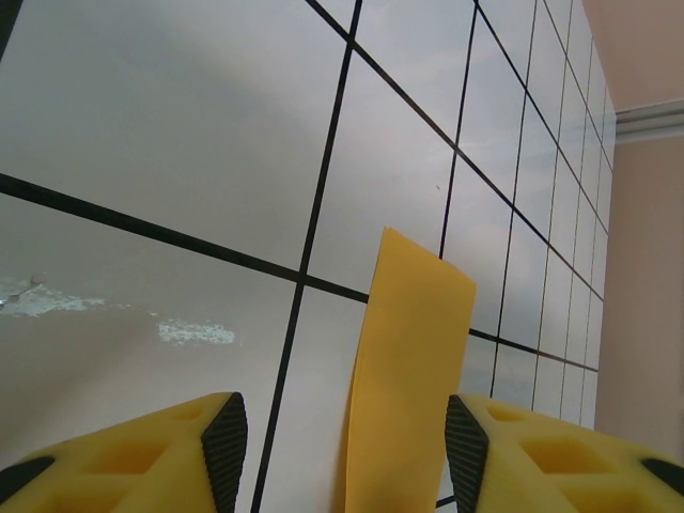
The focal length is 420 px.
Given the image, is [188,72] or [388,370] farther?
[388,370]

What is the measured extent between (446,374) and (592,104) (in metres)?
0.47

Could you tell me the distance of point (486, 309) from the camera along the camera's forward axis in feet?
0.93

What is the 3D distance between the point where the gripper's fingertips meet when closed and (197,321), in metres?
0.06

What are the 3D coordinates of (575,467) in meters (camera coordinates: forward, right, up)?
(0.068, 0.039, -0.034)

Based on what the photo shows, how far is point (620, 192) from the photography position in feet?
2.22

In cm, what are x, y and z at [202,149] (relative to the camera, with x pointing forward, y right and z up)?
(12.4, -4.0, 3.2)

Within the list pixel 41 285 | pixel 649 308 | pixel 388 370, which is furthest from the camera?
pixel 649 308

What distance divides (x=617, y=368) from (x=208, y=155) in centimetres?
68.6

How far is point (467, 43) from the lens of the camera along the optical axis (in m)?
0.26

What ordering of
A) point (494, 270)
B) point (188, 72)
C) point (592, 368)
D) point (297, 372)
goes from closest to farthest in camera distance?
point (188, 72) < point (297, 372) < point (494, 270) < point (592, 368)

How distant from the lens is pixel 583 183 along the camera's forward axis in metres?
0.49

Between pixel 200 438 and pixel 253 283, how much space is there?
7.2 cm

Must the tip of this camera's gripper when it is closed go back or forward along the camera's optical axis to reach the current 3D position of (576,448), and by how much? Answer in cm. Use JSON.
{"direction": "back", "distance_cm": 2.5}

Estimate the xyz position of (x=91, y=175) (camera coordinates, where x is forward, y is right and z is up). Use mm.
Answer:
(101, -60, 20)

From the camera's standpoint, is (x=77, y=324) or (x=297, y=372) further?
(x=297, y=372)

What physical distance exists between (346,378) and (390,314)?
0.127 feet

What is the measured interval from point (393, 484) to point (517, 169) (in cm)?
24.4

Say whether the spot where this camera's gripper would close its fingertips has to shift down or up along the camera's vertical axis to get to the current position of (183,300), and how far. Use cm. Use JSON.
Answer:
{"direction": "up", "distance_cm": 2.2}

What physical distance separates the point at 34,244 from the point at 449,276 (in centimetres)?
19.6

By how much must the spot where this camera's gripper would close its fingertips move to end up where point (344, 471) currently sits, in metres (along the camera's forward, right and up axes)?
(0.082, 0.001, -0.055)

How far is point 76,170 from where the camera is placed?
0.325 ft

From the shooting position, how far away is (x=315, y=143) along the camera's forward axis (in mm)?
159

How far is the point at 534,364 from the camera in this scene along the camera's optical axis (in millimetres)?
369

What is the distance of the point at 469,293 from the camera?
0.26 meters

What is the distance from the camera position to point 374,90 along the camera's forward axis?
0.19 meters

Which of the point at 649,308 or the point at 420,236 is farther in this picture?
the point at 649,308
